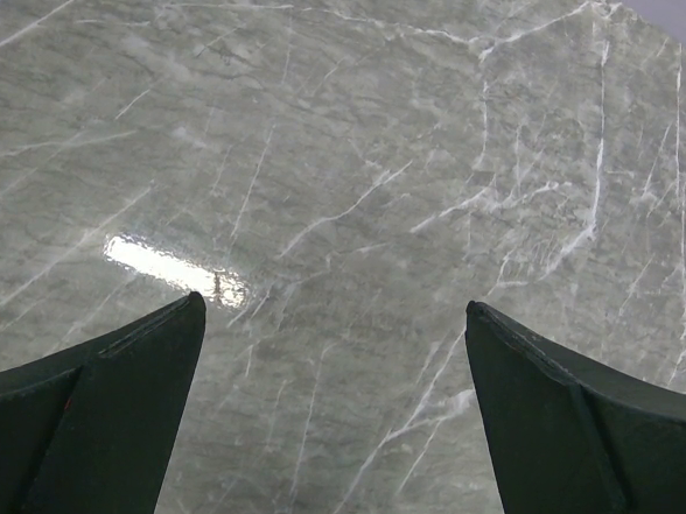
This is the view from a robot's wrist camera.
- Tell me the distance from the camera to pixel (275,92).
- The estimated depth of pixel (275,92) from the camera is 334 mm.
- For pixel (564,78) and pixel (89,250), whose distance to the camera is larger?
- Measured from the camera, the farther of pixel (564,78) and pixel (89,250) is pixel (564,78).
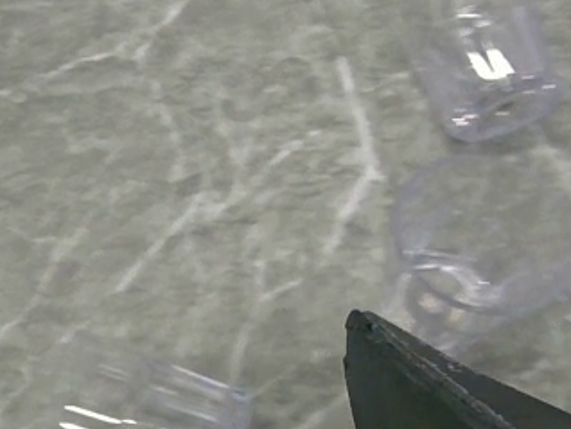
- Tell me the distance from the camera to pixel (239,18).
- The estimated depth of pixel (239,18) from the camera is 517 mm.
- For pixel (552,218) and pixel (58,341), whose distance to the camera is larger?
- Measured from the camera, the farther of pixel (552,218) and pixel (58,341) is pixel (552,218).
